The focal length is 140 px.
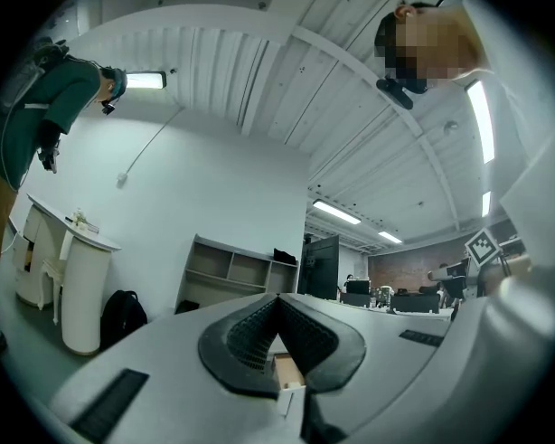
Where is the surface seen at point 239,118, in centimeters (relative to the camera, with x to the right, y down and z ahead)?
(-50.9, -139.2, 152.3)

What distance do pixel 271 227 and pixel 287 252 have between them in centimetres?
29.3

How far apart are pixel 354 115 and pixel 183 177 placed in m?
1.975

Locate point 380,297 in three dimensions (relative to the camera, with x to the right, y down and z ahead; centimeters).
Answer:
(199.4, 143.9, 204.1)

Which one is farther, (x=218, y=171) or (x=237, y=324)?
(x=218, y=171)

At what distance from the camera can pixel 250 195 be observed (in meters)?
1.325

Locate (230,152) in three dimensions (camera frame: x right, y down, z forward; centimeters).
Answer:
(-53.3, -78.8, 139.3)

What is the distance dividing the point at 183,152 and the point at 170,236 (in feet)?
2.949

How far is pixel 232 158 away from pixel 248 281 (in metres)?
1.265

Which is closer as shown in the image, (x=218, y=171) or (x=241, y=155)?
(x=218, y=171)

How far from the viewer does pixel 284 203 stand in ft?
4.797

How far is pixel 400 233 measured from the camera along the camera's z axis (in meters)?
3.577

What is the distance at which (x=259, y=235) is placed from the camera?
123.7 cm

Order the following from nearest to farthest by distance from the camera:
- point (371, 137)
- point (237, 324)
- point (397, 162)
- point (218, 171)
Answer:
point (237, 324) → point (218, 171) → point (371, 137) → point (397, 162)

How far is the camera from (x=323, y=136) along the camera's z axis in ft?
5.268

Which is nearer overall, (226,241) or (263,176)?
(226,241)

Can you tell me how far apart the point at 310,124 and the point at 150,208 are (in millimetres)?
1960

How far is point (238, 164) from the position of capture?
1385 millimetres

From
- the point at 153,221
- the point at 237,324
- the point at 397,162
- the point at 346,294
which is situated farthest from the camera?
the point at 346,294

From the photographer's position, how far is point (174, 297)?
0.796m

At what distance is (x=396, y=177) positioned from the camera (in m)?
1.851

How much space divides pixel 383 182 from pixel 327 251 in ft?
5.786

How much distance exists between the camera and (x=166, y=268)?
846mm
